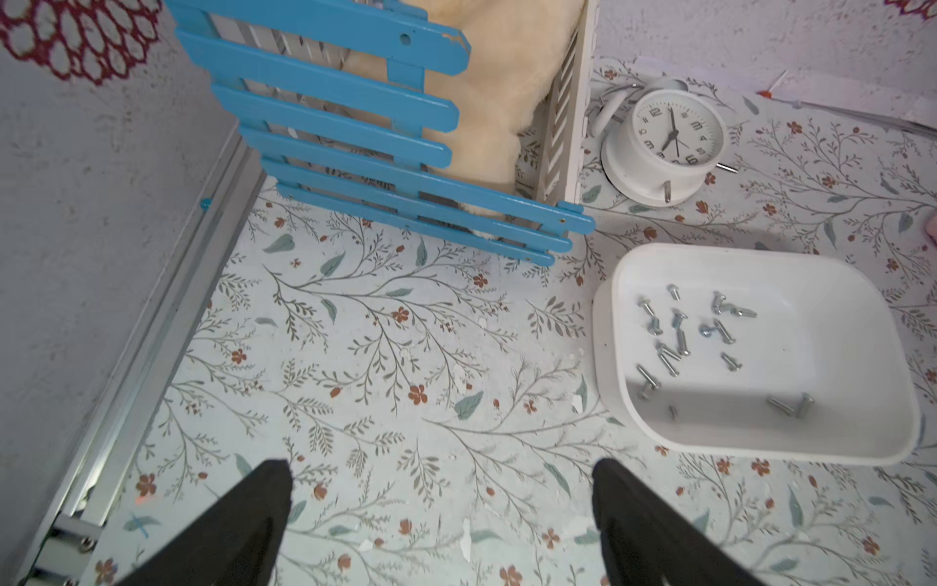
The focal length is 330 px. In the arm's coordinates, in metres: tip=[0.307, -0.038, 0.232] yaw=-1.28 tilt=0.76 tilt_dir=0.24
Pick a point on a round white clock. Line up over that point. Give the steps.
Round white clock: at (665, 147)
Where the gripper would land: (438, 421)
Offset right in the picture ≈ 0.239 m
Offset up in the picture ≈ 0.256 m
Picture right, in the arm's axes = (cos(yaw), sin(yaw)) = (cos(-1.28), sin(-1.28)) = (0.287, -0.958)
Picture up, in the arm's axes = (-sin(yaw), cos(yaw)) = (0.958, 0.287)
Move = offset right × picture right + offset up × picture up = 0.239 × (0.287, -0.958) + 0.256 × (0.958, 0.287) = (0.314, -0.155) m
Goal = tip + move = (0.307, -0.038) + (0.314, -0.155) = (0.621, -0.193) m
Distance to move = √(0.314² + (-0.155)²) = 0.350 m
Lined up before the move (within 0.02 m)? 0.350 ≥ 0.02, so no
